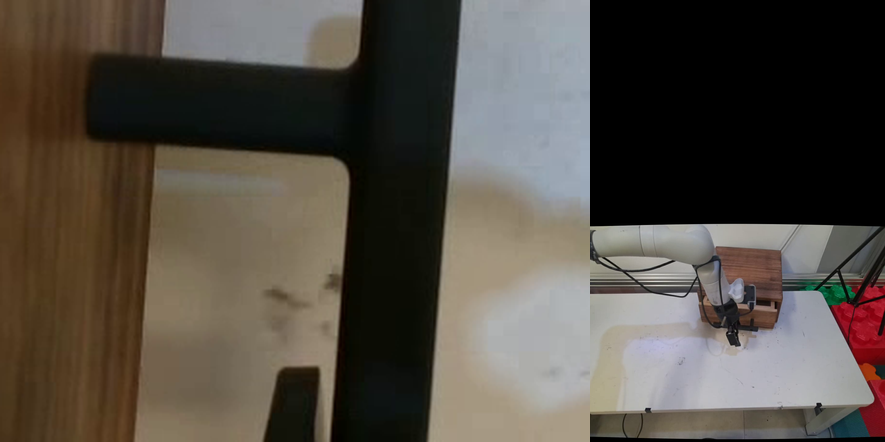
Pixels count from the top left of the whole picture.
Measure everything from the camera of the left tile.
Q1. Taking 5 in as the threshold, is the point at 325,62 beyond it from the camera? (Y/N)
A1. Y

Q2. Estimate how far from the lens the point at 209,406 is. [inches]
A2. 9.8 in

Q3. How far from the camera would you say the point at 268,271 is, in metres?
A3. 0.247 m

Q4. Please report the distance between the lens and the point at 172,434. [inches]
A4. 9.8 in

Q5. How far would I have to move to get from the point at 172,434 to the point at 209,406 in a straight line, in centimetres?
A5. 1.0 cm

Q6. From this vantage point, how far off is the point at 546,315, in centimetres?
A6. 24.2 cm

